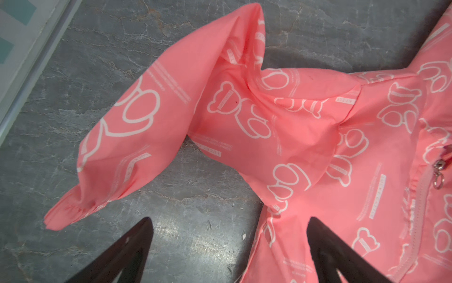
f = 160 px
Prompt: In the tool frame, what's the up-or-down component of the offset to the fabric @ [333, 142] from the tool axis (centimeters)?
Response: Moving 0.3 cm up aligns it.

Prompt: Along the approach direction, how far is the fabric past the fingertips (centimeters)?
Response: 9.5 cm more.

Prompt: For alignment with the fabric, what lateral step should the arm take (centimeters)?
Response: Approximately 12.0 cm to the right.

